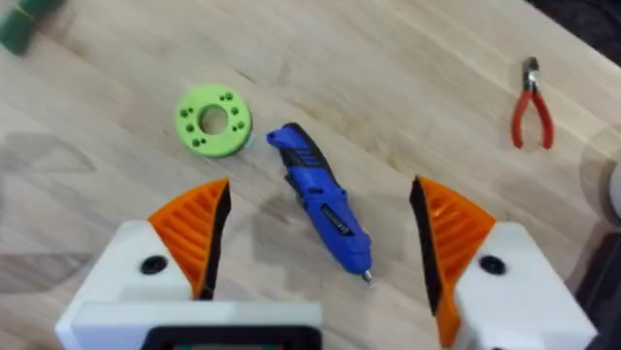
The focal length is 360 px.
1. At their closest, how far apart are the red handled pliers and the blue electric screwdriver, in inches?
10.0
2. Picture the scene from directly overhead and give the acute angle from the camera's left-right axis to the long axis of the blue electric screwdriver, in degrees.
59
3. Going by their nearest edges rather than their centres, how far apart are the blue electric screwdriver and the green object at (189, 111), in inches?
0.8
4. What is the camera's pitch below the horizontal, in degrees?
83
